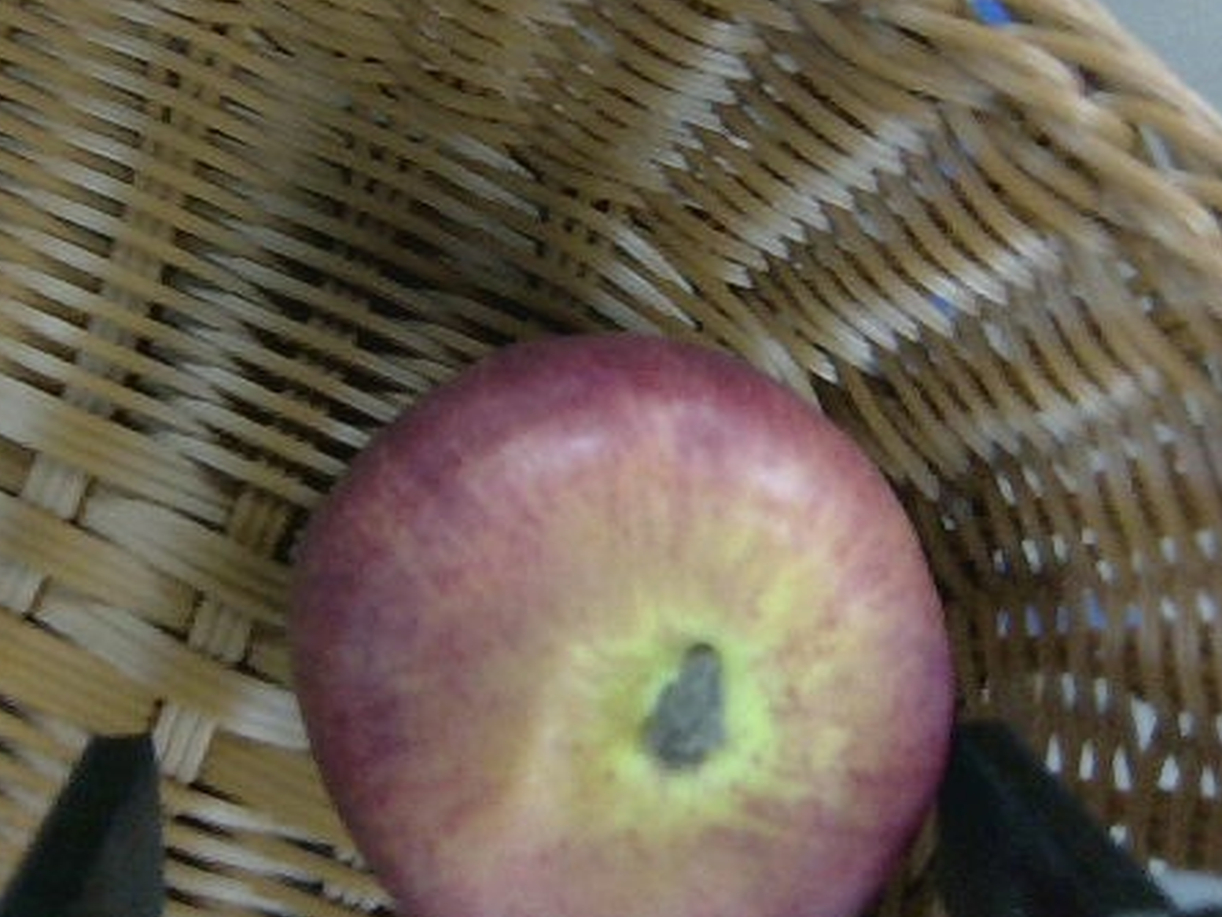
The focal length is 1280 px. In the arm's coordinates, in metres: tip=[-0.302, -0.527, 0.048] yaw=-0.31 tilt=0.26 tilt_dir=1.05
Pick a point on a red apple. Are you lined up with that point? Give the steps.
Red apple: at (624, 663)
Going straight down, the gripper lands at: (539, 762)
Offset right in the image ~ 0.006 m
Offset up in the image ~ 0.015 m
Image right, in the arm's axes = (cos(yaw), sin(yaw)) = (cos(-0.31), sin(-0.31)) = (0.952, -0.305)
Image up, in the arm's axes = (-sin(yaw), cos(yaw)) = (0.305, 0.952)
Move = offset right * image right + offset up * image up = 0.006 * (0.952, -0.305) + 0.015 * (0.305, 0.952) = (0.010, 0.012) m
New position = tip + move = (-0.302, -0.527) + (0.010, 0.012) = (-0.292, -0.515) m
Length of the move = sqrt(0.010**2 + 0.012**2) = 0.016 m
Lined up (within 0.02 m)? 0.016 < 0.02, so yes
